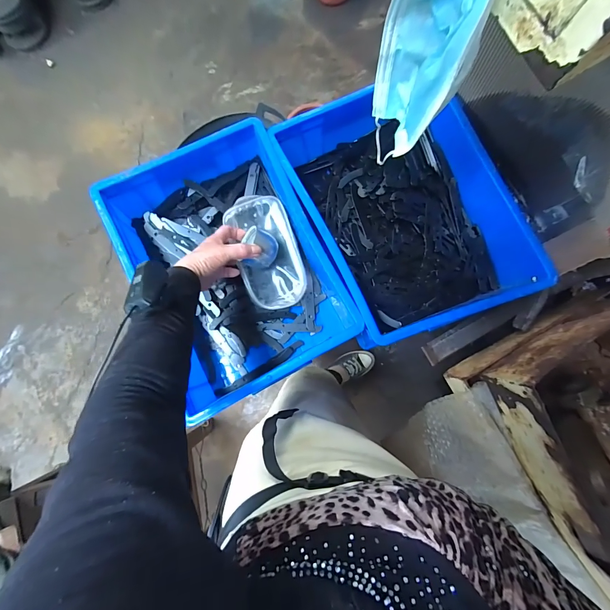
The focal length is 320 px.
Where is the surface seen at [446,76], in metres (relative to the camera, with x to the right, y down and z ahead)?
(0.119, -0.192, 0.267)

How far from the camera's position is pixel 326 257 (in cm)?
48.5

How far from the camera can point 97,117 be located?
4.457 feet

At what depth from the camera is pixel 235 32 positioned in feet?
4.593

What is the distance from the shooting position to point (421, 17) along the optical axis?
28.4 cm

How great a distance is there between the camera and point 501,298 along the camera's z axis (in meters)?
0.473

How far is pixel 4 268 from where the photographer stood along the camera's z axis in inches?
51.32

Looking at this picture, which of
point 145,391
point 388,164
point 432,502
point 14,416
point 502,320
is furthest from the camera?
point 14,416

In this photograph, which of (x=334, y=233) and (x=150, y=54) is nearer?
(x=334, y=233)

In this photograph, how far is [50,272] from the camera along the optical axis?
131.7 centimetres

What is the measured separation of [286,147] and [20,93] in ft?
5.329

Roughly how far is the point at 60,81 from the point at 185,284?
5.436 ft

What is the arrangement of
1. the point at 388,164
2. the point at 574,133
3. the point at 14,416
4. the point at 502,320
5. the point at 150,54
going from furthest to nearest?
the point at 150,54 > the point at 14,416 > the point at 388,164 > the point at 502,320 > the point at 574,133

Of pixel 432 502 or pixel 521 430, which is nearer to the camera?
pixel 432 502

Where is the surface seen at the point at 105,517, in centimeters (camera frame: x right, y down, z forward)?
(-10.2, 10.8, 16.2)

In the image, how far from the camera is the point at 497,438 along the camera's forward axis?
18.98 inches

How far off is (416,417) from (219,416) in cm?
80.5

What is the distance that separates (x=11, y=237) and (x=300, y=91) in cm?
135.8

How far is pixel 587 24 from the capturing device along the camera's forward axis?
0.193m

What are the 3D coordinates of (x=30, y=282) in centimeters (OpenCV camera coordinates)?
(-112.8, -9.4, 130.6)

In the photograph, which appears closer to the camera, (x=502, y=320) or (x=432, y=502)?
(x=432, y=502)

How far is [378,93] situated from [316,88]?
47.46 inches

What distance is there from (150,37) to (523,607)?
1971mm
